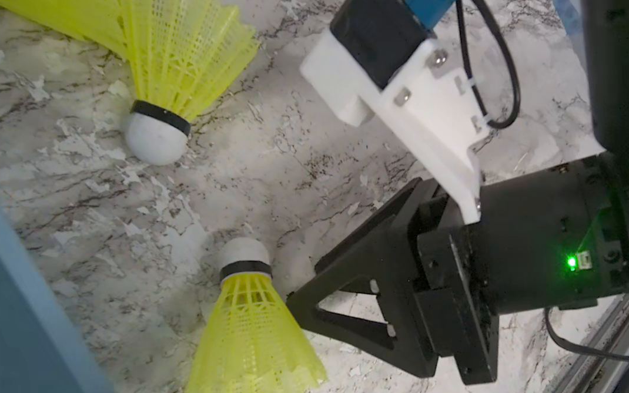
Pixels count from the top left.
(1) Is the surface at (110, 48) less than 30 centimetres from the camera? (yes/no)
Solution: yes
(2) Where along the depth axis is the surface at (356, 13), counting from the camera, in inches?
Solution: approximately 5.8 inches
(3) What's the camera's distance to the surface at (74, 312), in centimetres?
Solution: approximately 20.0 centimetres
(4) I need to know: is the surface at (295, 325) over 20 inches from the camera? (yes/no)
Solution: no
